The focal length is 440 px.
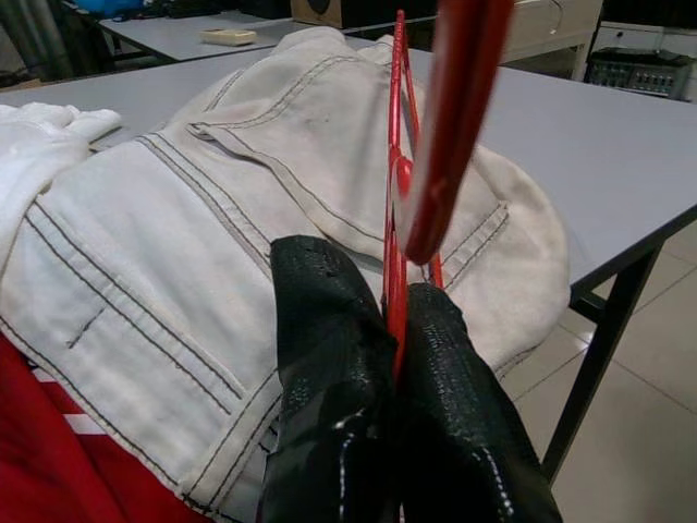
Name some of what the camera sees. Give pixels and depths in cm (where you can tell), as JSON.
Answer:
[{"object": "pale jeans", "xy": [219, 208], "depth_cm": 17.1}, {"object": "red hanger", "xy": [400, 196]}]

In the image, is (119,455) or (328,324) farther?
(119,455)

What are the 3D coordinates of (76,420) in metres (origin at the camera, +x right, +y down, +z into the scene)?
(-0.088, 0.052, 0.143)

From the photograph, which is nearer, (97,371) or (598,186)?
(97,371)

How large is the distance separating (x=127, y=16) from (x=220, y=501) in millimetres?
1433

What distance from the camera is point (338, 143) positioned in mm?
221

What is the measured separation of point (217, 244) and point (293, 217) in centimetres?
3.2

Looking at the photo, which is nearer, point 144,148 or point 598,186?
point 144,148

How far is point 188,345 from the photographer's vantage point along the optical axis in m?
0.143

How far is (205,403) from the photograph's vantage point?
13.5 centimetres

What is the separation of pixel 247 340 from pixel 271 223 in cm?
4.9

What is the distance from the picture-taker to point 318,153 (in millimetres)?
217

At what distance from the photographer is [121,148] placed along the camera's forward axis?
0.653 feet

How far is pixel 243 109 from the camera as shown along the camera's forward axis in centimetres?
26.9

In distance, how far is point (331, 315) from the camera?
72mm

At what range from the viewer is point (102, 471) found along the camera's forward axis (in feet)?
0.446

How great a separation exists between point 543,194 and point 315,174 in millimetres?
131

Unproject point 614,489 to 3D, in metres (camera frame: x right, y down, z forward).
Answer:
(0.495, 0.429, 0.816)
